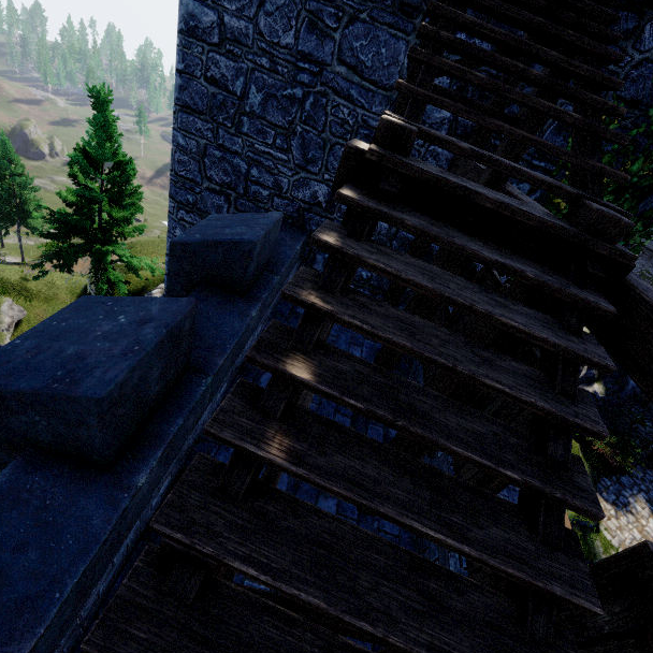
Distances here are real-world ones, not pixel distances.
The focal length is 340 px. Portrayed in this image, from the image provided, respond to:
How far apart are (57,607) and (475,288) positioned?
327cm

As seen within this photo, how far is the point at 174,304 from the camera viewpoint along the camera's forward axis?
3.21 metres

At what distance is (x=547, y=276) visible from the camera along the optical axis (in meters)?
2.14

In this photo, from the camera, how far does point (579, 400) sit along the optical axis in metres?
1.89

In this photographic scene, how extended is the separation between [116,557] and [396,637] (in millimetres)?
2777

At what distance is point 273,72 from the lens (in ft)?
21.8

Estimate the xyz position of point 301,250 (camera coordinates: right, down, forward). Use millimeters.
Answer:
(-575, -1703, 7774)

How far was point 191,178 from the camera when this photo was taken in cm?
819

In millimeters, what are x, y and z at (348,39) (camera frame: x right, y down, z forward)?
(381, -5034, 6117)

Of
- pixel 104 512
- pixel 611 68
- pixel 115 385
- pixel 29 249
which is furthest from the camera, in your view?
pixel 29 249

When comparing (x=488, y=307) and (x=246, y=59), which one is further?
(x=246, y=59)

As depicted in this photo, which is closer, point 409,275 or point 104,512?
point 409,275

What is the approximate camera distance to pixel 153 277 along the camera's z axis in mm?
18566

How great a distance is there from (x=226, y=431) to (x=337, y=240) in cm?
119

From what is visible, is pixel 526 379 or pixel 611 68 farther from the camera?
pixel 611 68

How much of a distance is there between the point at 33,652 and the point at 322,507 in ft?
9.28

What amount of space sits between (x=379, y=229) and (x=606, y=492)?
16954mm

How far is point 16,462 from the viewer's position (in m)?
2.63

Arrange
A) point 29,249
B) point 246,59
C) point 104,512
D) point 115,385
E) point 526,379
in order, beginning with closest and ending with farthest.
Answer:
point 526,379 → point 115,385 → point 104,512 → point 246,59 → point 29,249

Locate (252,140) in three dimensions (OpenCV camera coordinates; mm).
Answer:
(-1578, -3979, 7389)

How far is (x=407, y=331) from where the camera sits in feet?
6.11

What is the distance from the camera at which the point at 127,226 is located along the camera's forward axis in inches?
653

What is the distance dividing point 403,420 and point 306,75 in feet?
23.6
